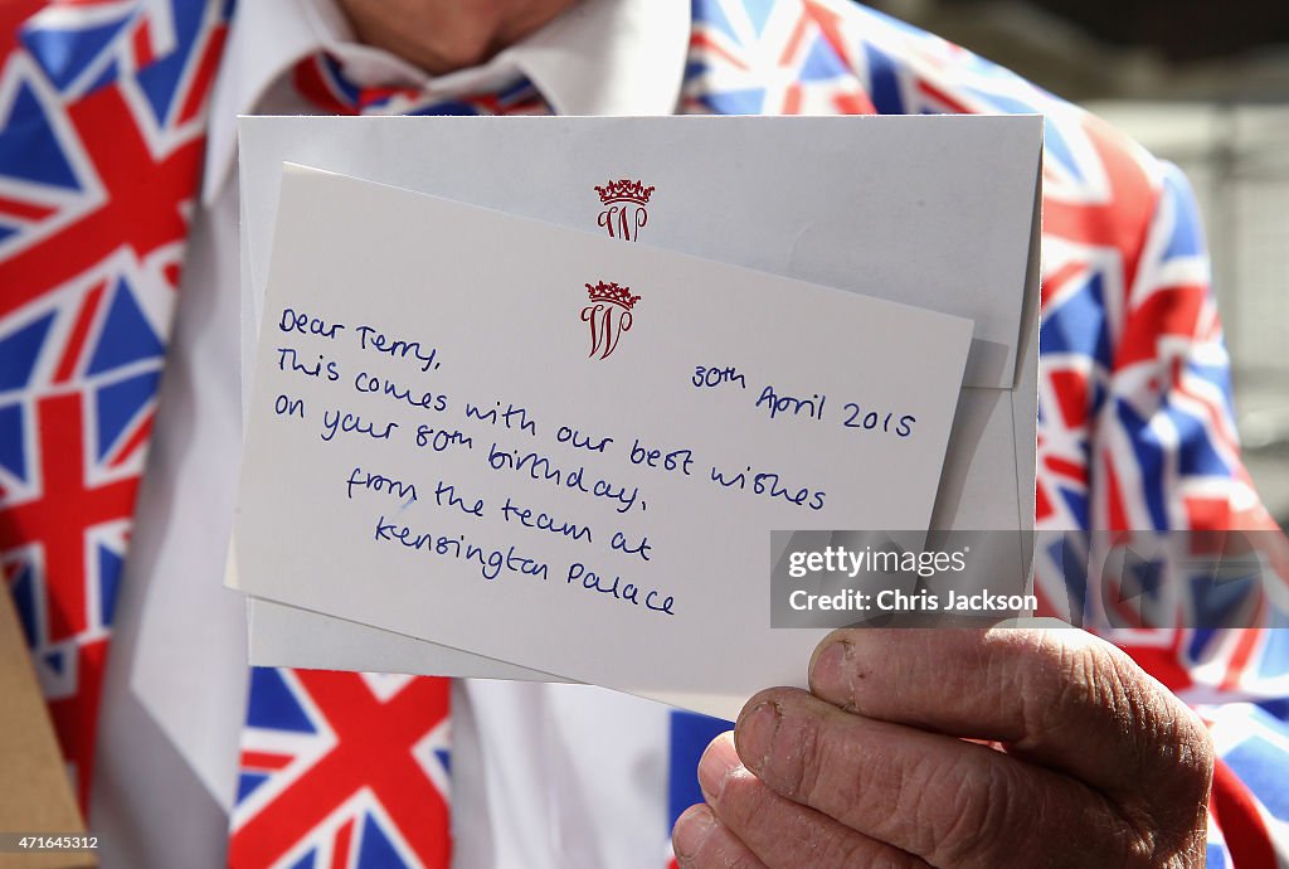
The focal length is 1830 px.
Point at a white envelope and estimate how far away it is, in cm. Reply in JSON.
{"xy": [739, 219], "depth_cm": 36.9}
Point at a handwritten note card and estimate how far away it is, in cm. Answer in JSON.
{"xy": [570, 440], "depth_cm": 37.0}
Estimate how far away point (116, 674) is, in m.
0.461
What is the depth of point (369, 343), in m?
0.370
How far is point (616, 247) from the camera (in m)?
0.365
